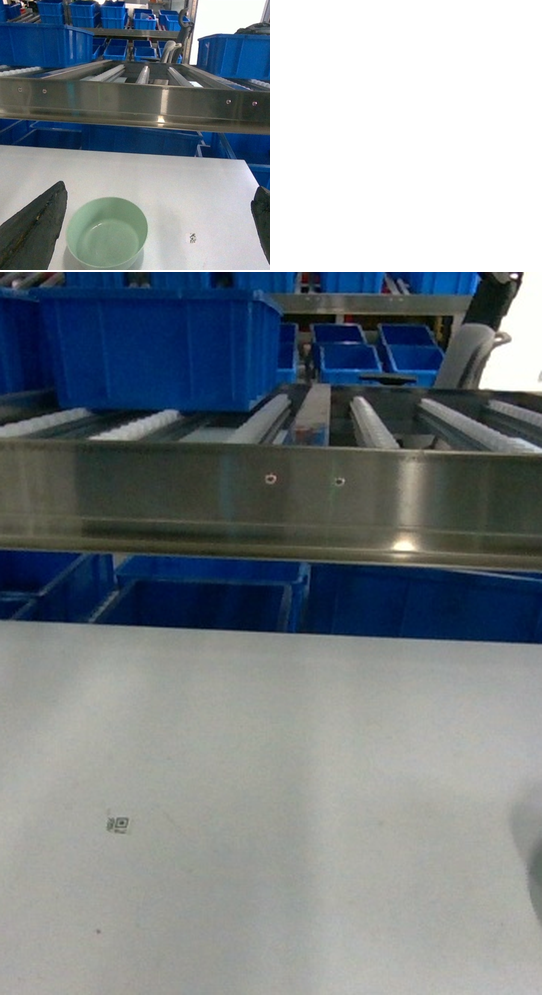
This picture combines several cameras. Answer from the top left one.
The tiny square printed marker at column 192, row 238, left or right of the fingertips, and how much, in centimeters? 7.7 right
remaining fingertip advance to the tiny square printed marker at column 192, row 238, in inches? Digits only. 6.7
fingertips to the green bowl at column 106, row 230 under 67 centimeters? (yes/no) yes
